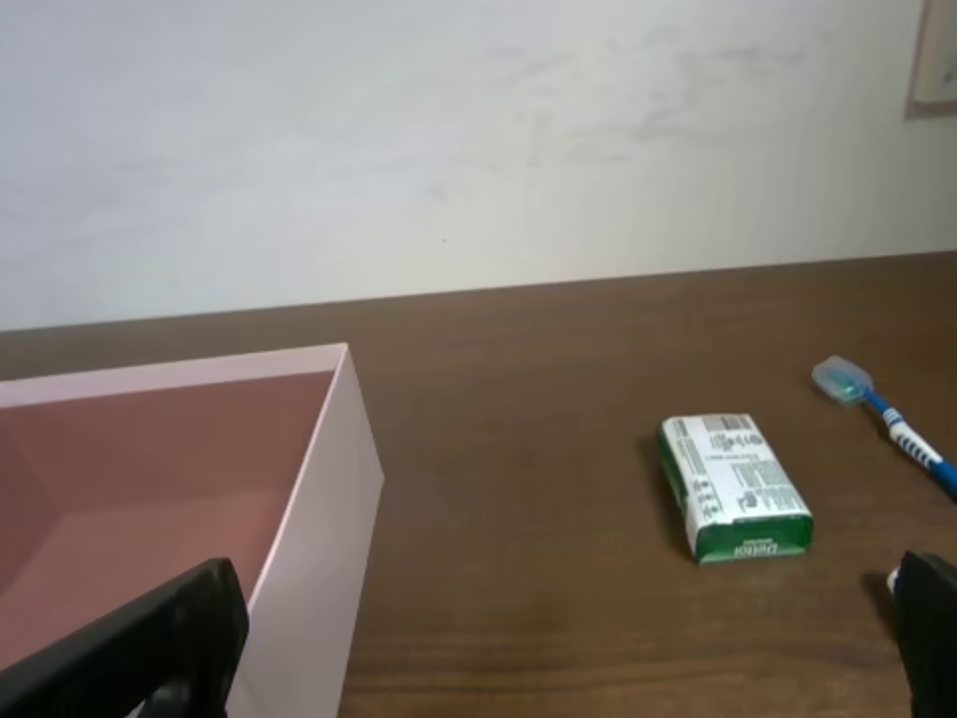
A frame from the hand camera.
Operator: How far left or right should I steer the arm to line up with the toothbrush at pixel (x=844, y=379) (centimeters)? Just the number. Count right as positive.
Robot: 18.8
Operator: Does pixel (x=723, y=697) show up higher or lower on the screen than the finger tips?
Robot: lower
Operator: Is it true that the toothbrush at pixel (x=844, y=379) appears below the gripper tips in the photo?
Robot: no
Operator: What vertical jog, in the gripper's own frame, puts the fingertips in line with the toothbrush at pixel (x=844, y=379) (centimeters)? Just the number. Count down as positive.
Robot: 11.8
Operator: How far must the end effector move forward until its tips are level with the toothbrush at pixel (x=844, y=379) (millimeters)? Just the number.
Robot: 307
